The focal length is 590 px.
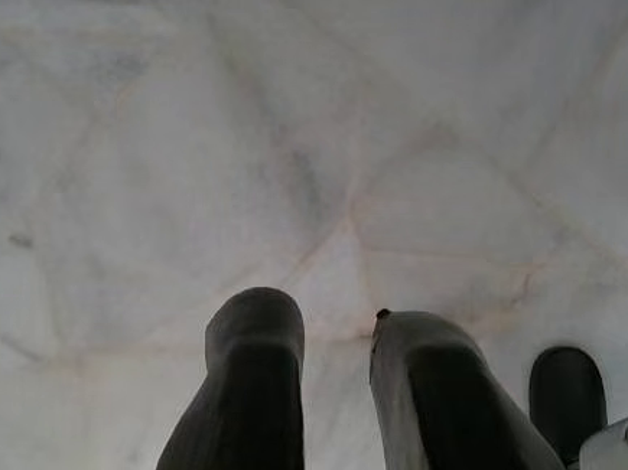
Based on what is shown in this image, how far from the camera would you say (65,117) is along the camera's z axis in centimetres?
75.7

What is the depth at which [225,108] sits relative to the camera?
720 mm

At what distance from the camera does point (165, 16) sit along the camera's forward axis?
745 millimetres

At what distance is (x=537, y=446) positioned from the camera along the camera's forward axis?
3.44 inches

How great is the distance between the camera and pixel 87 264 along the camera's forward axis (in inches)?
28.73

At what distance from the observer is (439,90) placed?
0.682 m

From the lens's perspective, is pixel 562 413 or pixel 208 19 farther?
pixel 208 19

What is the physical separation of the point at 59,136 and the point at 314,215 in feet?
1.151

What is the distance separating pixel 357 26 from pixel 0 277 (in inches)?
21.60

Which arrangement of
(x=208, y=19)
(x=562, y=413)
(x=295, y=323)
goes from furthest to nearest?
(x=208, y=19) → (x=562, y=413) → (x=295, y=323)

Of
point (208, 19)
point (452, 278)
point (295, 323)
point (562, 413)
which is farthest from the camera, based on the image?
point (208, 19)

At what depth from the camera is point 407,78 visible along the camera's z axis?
689 millimetres

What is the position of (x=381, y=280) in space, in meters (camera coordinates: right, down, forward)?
(0.075, 0.051, 0.669)

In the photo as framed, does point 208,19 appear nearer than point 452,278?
No

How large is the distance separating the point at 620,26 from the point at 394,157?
0.275 metres

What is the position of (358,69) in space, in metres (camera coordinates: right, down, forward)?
(0.051, -0.191, 0.699)

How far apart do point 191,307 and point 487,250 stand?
346mm

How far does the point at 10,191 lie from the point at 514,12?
0.655 meters

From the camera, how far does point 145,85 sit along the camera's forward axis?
740 mm

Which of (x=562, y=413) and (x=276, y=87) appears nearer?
(x=562, y=413)

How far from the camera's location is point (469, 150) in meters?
0.669

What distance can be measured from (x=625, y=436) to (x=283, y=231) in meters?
0.445

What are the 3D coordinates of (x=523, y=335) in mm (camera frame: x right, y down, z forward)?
(222, 107, 637)
